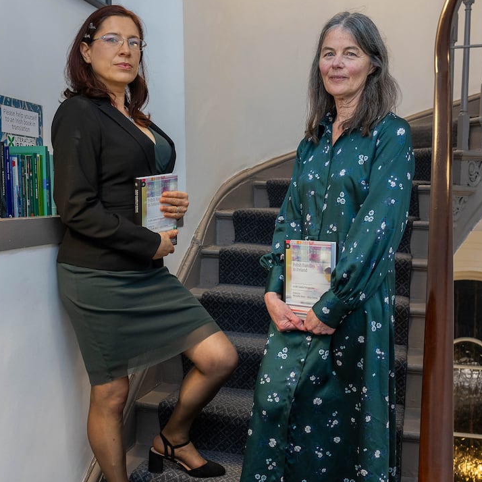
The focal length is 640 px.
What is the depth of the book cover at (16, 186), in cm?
171.0
